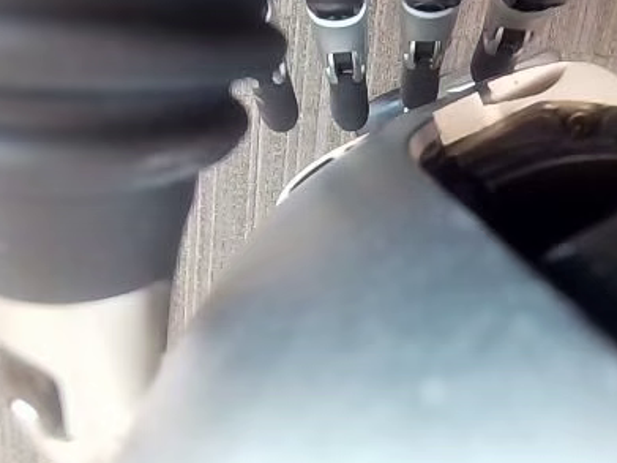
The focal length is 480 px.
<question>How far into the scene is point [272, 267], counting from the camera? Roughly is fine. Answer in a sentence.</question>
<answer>Point [272, 267] has a depth from the camera of 0.09 meters.</answer>
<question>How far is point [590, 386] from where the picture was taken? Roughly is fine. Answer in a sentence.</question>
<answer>The distance between the camera and point [590, 386] comes out to 0.05 meters.</answer>
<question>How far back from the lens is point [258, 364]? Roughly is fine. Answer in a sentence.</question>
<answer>Point [258, 364] lies at roughly 0.07 meters from the camera.</answer>
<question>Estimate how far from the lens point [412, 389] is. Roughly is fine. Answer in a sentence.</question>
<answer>From the viewpoint of this photo, point [412, 389] is 0.06 meters away.</answer>
